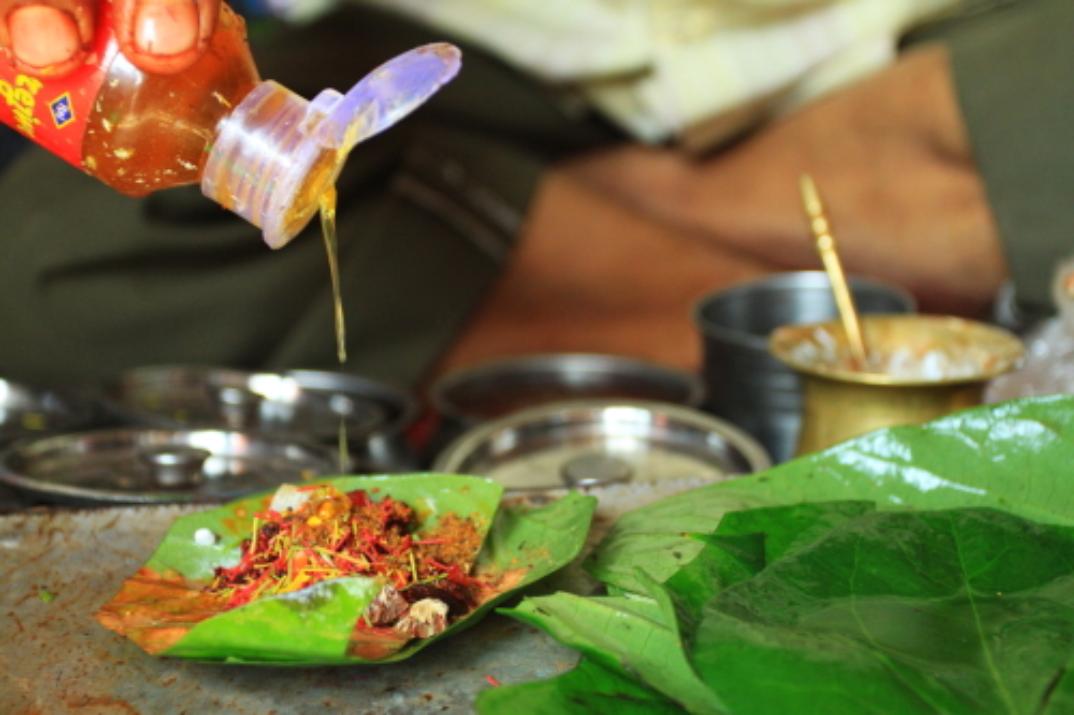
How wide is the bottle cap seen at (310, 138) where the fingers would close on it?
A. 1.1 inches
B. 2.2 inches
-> A. 1.1 inches
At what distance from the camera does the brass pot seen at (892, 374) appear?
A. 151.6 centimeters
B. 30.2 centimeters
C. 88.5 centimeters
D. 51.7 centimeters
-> D. 51.7 centimeters
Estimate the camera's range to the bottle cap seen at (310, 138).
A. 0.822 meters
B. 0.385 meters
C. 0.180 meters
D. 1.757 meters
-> B. 0.385 meters
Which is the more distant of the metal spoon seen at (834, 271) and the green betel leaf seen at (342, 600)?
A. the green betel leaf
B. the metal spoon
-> B. the metal spoon
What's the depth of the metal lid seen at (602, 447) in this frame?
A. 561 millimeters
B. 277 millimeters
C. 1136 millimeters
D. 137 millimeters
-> A. 561 millimeters
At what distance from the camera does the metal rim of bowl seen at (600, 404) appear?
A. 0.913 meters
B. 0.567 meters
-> B. 0.567 meters
